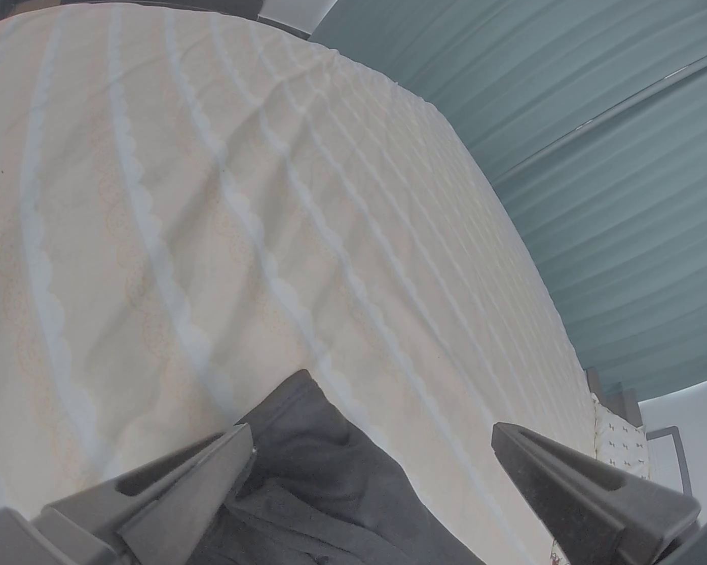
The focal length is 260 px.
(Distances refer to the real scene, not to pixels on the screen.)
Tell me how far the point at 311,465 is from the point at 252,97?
14.90 inches

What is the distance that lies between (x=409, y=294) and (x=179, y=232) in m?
0.238

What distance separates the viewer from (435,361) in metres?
0.282

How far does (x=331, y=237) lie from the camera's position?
26.0cm

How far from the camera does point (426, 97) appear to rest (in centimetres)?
134.5

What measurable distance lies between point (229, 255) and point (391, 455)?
0.685ft

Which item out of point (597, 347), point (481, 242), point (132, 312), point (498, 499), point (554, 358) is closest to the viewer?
point (132, 312)

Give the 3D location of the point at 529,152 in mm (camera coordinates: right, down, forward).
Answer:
(893, -689, 1119)

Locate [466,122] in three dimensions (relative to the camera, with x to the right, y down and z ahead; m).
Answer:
(0.611, -0.898, 1.265)

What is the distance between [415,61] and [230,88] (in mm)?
1588

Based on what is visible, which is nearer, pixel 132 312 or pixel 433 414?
pixel 132 312

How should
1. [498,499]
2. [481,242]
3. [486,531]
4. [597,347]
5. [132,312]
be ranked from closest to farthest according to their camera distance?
[132,312] → [486,531] → [498,499] → [481,242] → [597,347]

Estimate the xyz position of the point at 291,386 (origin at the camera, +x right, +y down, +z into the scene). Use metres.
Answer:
(-0.042, 0.069, 0.167)

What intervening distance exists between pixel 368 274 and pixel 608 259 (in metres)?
1.513

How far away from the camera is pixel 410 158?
503mm

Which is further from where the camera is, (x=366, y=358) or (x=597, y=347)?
(x=597, y=347)

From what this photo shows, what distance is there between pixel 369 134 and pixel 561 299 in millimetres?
1452

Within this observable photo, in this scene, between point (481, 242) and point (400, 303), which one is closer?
point (400, 303)

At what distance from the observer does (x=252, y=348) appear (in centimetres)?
16.7

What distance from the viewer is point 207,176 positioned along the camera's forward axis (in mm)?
194

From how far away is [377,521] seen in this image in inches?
6.01

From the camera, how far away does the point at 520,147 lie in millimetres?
1139

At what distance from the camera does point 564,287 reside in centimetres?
121.3
